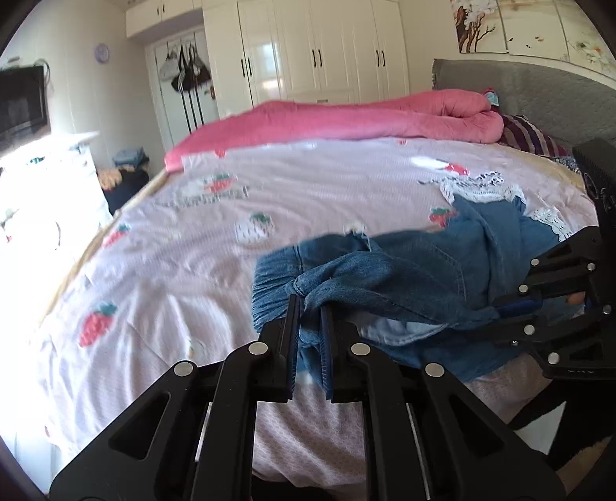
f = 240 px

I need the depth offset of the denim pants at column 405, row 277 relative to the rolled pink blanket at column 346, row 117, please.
-62.0 cm
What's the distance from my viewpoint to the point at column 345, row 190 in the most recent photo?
43.4 cm
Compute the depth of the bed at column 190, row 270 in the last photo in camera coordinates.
28.5 cm
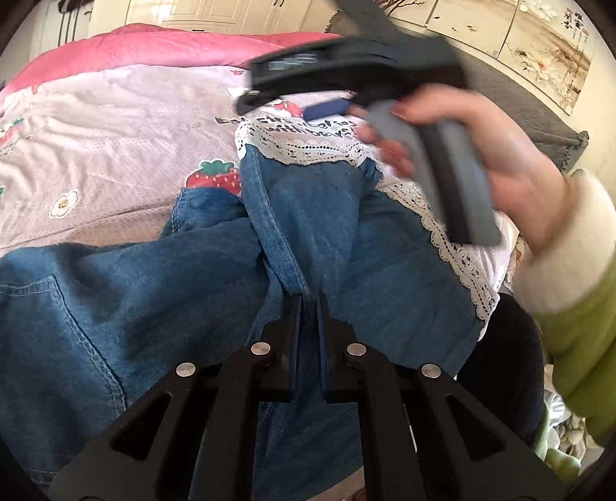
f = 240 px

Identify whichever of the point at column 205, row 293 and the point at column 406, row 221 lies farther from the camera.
the point at column 406, row 221
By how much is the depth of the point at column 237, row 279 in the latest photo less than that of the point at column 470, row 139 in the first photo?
66.6 cm
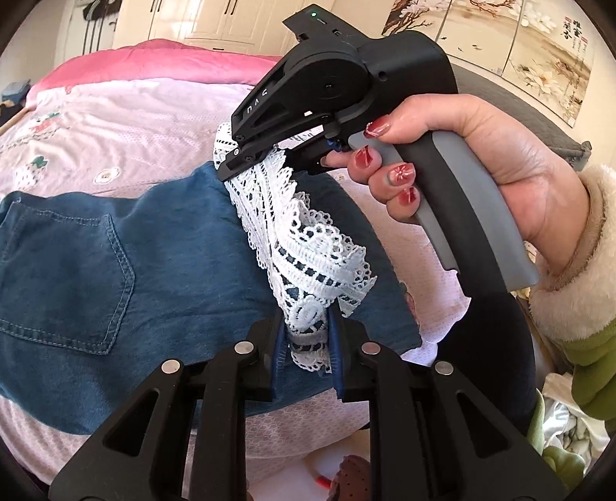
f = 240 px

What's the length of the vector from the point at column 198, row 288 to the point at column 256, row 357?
7.8 cm
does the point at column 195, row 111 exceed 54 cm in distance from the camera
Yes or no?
no
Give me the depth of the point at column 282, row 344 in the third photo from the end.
8.4 cm
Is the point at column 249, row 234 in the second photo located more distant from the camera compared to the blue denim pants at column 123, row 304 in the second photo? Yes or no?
yes
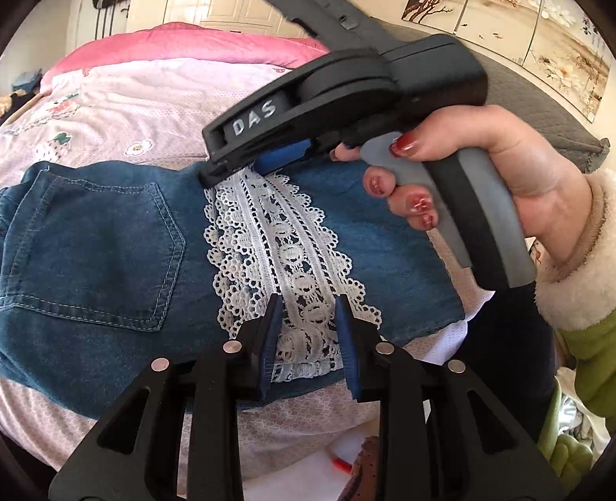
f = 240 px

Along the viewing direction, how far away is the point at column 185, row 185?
14.3 cm
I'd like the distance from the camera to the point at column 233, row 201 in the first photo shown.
44.4 cm
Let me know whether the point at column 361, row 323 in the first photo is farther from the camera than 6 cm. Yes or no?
yes
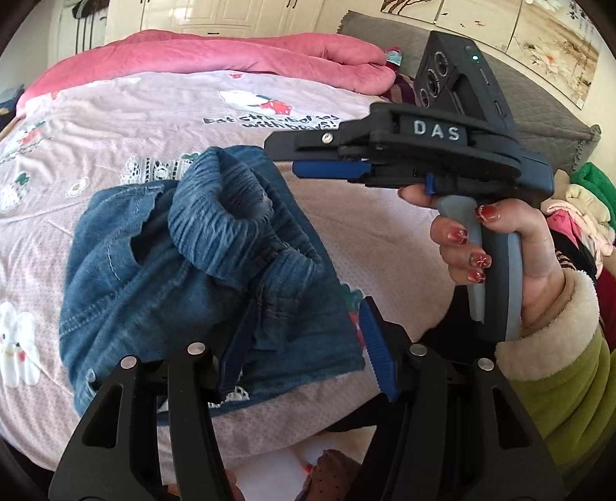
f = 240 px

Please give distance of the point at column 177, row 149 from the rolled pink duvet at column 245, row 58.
53.6 cm
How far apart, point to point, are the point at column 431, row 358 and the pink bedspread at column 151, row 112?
48.8 cm
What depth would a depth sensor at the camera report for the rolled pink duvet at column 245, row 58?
54.5 cm
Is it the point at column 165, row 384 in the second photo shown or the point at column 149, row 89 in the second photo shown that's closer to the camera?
the point at column 165, row 384 in the second photo shown
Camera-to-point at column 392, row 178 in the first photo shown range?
46.6 cm
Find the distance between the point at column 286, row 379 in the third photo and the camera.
12.6 cm
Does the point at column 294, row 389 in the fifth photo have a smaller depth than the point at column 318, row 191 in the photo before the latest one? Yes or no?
yes
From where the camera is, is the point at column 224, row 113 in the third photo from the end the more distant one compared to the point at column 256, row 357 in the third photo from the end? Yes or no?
yes
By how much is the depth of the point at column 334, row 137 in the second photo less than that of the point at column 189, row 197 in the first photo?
15.7 cm
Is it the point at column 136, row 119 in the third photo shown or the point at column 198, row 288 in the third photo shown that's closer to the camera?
the point at column 198, row 288 in the third photo shown
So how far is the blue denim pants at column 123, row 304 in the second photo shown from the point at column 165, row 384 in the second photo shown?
4.2 cm
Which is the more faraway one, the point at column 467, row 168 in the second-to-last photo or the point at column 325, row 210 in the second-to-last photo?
the point at column 325, row 210 in the second-to-last photo
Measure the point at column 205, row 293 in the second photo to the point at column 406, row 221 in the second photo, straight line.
19.4 cm
